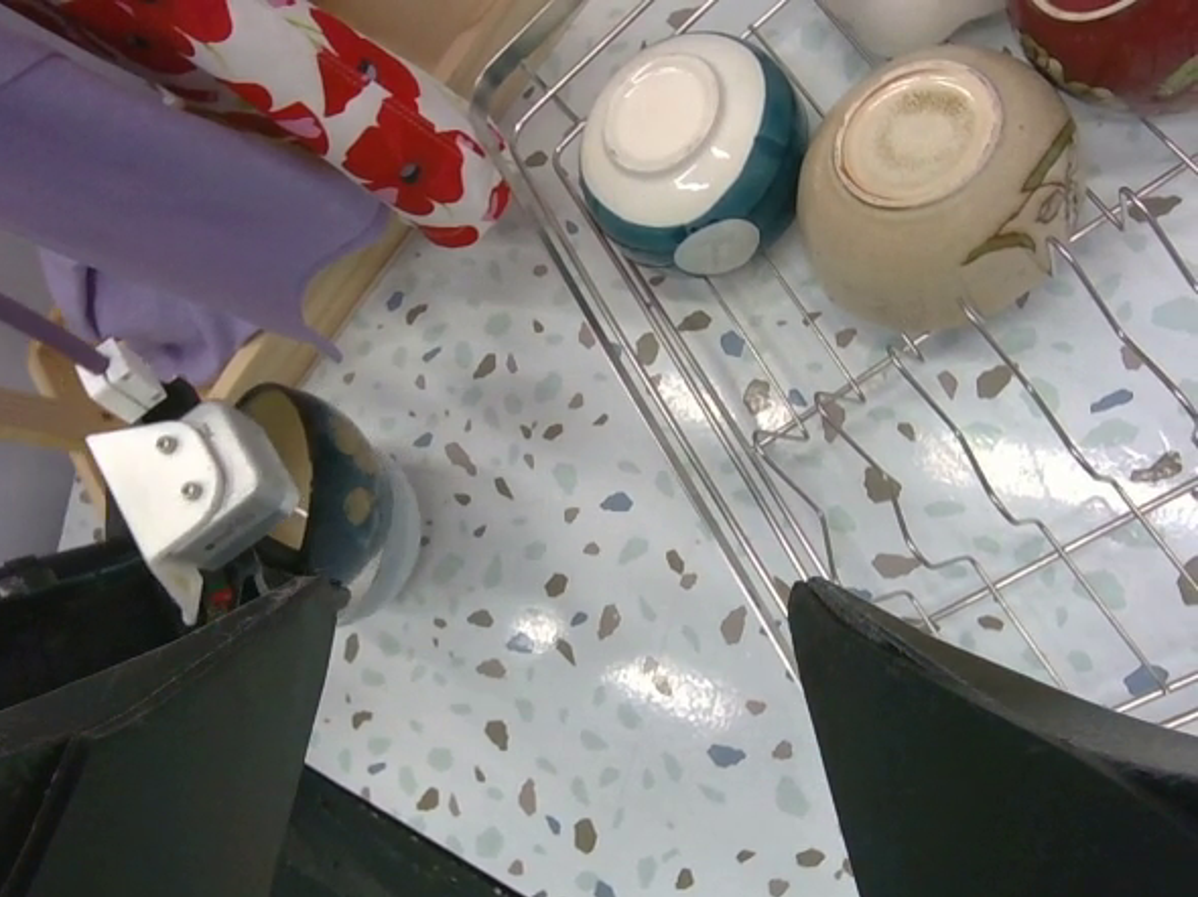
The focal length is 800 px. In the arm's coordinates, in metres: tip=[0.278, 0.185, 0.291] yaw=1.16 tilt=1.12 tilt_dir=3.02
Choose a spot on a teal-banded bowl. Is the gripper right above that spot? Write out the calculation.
Teal-banded bowl: pixel (695, 136)
Spot straight below the gripper: (854, 617)
Error right in the picture: about -0.036 m
Error up in the picture: about 0.207 m
Picture right, in the arm's axes = (cos(yaw), sin(yaw)) = (cos(1.16), sin(1.16)) = (0.399, 0.917)
Picture up, in the arm's axes = (-sin(yaw), cos(yaw)) = (-0.917, 0.399)
Move = error right * picture right + error up * picture up = -0.036 * (0.399, 0.917) + 0.207 * (-0.917, 0.399) = (-0.204, 0.050) m
New position = tip + move = (0.278, 0.185) + (-0.204, 0.050) = (0.074, 0.235) m
Distance to move = sqrt((-0.204)^2 + 0.050^2) = 0.210 m
Lined up (within 0.02 m)? 0.210 >= 0.02, so no
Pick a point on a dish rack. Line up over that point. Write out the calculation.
Dish rack: pixel (991, 475)
Spot straight below the gripper: (854, 617)
Error right in the picture: about 0.064 m
Error up in the picture: about 0.063 m
Picture right, in the arm's axes = (cos(yaw), sin(yaw)) = (cos(1.16), sin(1.16)) = (0.399, 0.917)
Picture up, in the arm's axes = (-sin(yaw), cos(yaw)) = (-0.917, 0.399)
Move = error right * picture right + error up * picture up = 0.064 * (0.399, 0.917) + 0.063 * (-0.917, 0.399) = (-0.032, 0.084) m
New position = tip + move = (0.278, 0.185) + (-0.032, 0.084) = (0.246, 0.269) m
Distance to move = sqrt((-0.032)^2 + 0.084^2) = 0.090 m
Lined up before moving (within 0.02 m)? 0.090 >= 0.02, so no
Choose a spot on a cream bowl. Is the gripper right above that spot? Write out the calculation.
Cream bowl: pixel (939, 173)
Spot straight below the gripper: (854, 617)
Error right in the picture: about 0.059 m
Error up in the picture: about 0.162 m
Picture right, in the arm's axes = (cos(yaw), sin(yaw)) = (cos(1.16), sin(1.16)) = (0.399, 0.917)
Picture up, in the arm's axes = (-sin(yaw), cos(yaw)) = (-0.917, 0.399)
Move = error right * picture right + error up * picture up = 0.059 * (0.399, 0.917) + 0.162 * (-0.917, 0.399) = (-0.125, 0.119) m
New position = tip + move = (0.278, 0.185) + (-0.125, 0.119) = (0.153, 0.304) m
Distance to move = sqrt((-0.125)^2 + 0.119^2) = 0.173 m
Lined up (within 0.02 m)? 0.173 >= 0.02, so no
